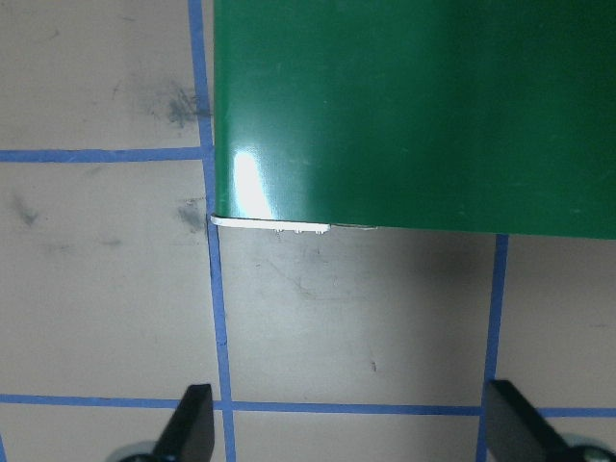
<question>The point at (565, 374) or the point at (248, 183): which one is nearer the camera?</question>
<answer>That would be the point at (248, 183).</answer>
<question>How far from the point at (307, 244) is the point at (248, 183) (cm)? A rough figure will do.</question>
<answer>It comes to 10 centimeters.</answer>
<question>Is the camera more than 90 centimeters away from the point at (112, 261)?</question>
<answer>no</answer>
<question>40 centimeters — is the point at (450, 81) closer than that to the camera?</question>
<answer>yes</answer>
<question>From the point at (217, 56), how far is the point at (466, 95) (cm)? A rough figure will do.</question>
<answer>About 16 centimeters, straight-line.</answer>
